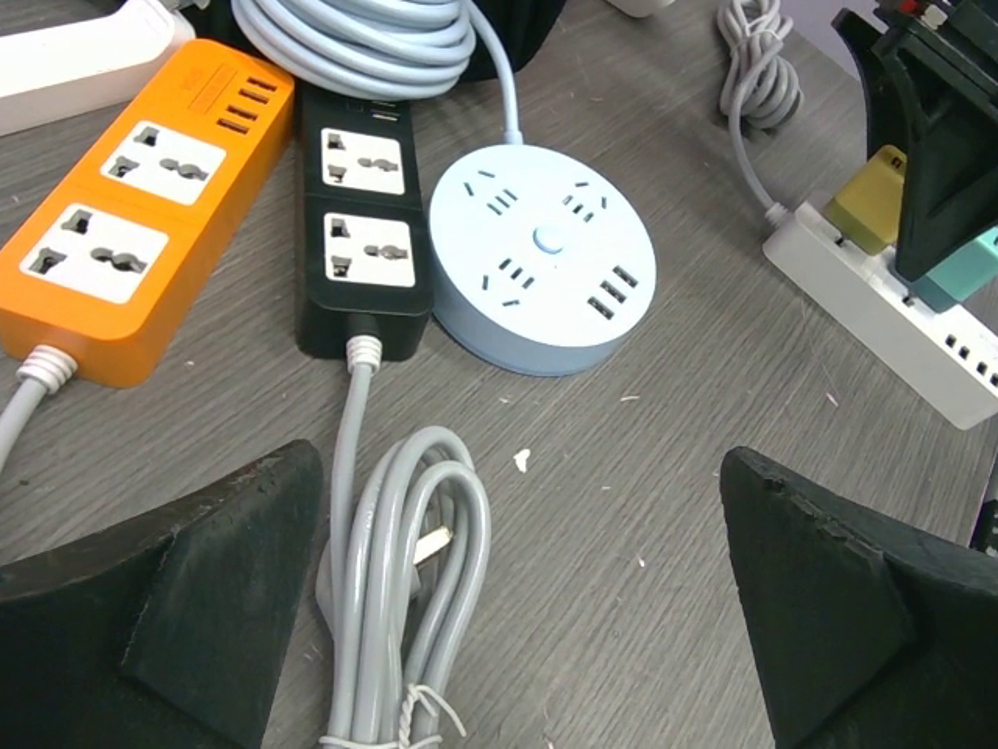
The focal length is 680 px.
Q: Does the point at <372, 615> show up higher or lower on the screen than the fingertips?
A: Lower.
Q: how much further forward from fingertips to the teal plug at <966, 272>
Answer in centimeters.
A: 19.0 centimeters.
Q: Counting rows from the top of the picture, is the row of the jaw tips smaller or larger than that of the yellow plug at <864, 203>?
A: Larger.
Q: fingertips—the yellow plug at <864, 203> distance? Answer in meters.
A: 0.308 meters.
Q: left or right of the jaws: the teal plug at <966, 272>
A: Right.
